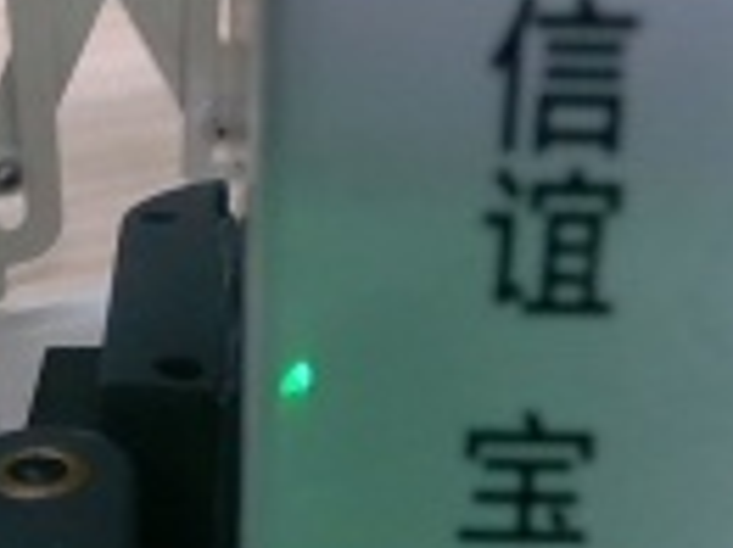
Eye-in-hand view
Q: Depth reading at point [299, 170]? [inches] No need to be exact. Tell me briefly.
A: The camera is 2 inches from point [299, 170].
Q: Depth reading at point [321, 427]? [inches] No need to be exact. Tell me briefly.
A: The camera is 2 inches from point [321, 427].
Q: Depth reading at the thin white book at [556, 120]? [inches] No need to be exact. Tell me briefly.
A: The camera is 2 inches from the thin white book at [556, 120].
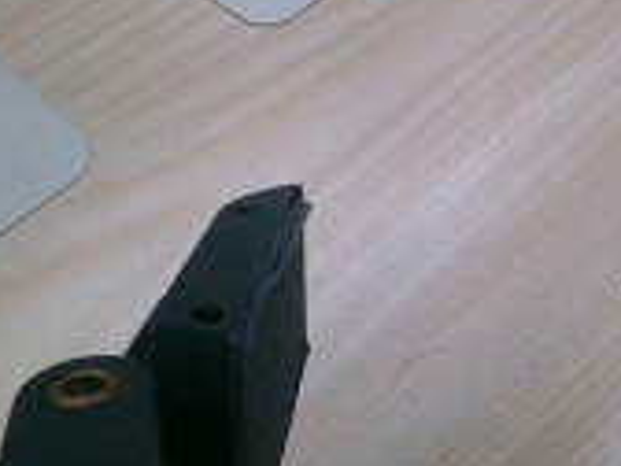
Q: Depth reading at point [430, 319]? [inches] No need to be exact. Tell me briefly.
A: The camera is 6 inches from point [430, 319].
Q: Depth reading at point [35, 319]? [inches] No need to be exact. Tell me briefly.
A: The camera is 7 inches from point [35, 319].
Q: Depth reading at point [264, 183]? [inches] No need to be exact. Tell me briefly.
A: The camera is 7 inches from point [264, 183].
